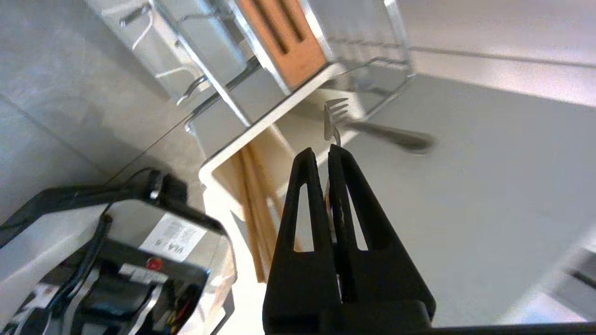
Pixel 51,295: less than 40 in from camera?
Yep.
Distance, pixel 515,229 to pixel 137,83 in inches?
I'd say 32 in.
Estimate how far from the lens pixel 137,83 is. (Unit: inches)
It's about 29 in away.
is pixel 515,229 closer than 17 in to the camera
Yep.
